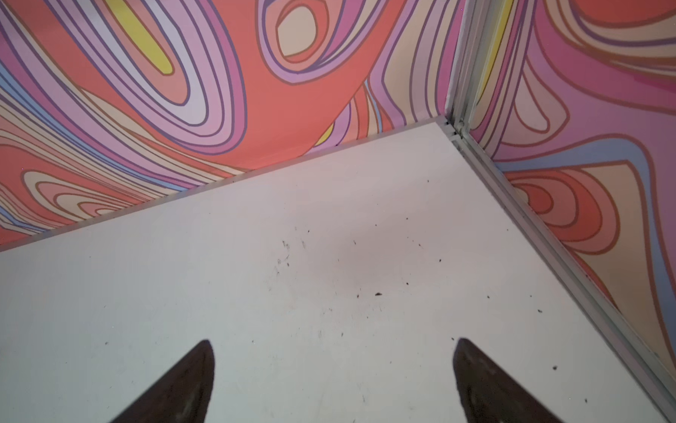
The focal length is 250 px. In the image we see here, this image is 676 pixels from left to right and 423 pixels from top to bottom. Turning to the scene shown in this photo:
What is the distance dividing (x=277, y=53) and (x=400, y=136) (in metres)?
0.235

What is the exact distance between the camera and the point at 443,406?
0.784 ft

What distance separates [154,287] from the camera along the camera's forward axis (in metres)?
0.362

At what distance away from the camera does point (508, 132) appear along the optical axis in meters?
0.393

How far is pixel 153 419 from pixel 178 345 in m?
0.311

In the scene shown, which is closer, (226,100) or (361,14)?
(361,14)

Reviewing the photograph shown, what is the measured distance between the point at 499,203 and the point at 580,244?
0.102 metres

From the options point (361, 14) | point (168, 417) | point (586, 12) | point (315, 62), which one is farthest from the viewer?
point (315, 62)

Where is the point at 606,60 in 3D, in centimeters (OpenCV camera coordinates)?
(25.5, -13.4, 24.5)

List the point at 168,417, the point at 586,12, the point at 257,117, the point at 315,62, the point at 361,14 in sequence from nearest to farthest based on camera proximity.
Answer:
the point at 168,417, the point at 586,12, the point at 361,14, the point at 315,62, the point at 257,117

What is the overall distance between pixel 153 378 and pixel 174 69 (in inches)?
14.90

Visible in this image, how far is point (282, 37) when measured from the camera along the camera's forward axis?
1.157 feet

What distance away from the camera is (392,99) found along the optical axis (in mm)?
452

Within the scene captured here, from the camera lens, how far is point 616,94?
0.244 meters

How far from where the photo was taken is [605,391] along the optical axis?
0.228 meters

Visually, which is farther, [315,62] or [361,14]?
[315,62]

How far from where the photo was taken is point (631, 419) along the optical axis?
8.49 inches

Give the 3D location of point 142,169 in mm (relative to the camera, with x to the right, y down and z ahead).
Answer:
(-353, -71, 449)

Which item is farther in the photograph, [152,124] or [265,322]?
[152,124]

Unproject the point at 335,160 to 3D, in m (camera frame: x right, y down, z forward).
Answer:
(-0.006, -0.084, 0.444)

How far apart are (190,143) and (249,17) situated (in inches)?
8.50

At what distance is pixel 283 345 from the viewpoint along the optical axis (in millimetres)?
291

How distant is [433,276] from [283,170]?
0.968 feet
